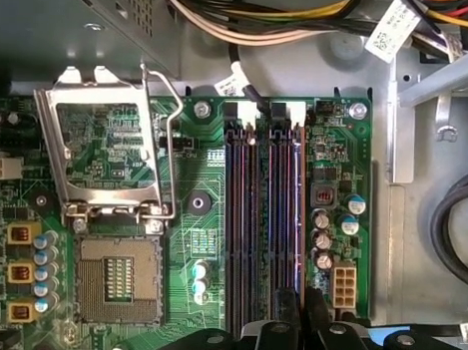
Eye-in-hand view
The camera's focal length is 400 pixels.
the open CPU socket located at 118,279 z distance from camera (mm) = 187
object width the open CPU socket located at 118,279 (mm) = 40
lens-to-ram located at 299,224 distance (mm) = 176
